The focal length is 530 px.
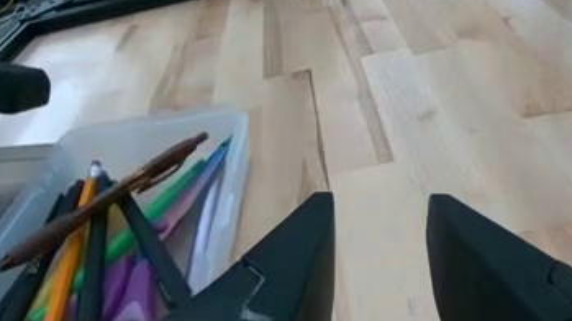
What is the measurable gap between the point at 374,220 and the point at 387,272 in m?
0.04

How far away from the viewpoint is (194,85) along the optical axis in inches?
19.59

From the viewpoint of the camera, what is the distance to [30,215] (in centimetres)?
35.5

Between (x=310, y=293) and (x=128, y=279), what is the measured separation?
0.749ft

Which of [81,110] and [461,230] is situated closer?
[461,230]

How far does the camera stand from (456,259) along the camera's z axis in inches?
3.37

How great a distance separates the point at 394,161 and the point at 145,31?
1.374ft

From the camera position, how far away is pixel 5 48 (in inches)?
26.41

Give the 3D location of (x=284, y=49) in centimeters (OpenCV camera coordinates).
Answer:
(-0.1, -10.8, 51.3)

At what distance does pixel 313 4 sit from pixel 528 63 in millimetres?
266

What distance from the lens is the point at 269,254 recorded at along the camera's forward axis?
3.07 inches

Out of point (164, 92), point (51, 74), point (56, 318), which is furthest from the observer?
point (51, 74)

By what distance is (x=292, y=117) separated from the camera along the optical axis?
16.27 inches

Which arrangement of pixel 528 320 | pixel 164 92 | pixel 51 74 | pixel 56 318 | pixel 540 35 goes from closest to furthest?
pixel 528 320, pixel 56 318, pixel 540 35, pixel 164 92, pixel 51 74

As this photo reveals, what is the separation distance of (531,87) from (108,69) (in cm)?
42.2

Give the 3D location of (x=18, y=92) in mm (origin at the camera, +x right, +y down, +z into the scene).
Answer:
(-177, -46, 365)

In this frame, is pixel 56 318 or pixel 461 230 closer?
pixel 461 230

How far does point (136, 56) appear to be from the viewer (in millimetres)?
588

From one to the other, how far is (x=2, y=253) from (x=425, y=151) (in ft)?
0.85

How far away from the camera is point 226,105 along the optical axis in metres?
0.45

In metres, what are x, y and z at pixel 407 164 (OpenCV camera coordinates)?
(0.076, 0.002, 0.327)

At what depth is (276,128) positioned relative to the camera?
406mm
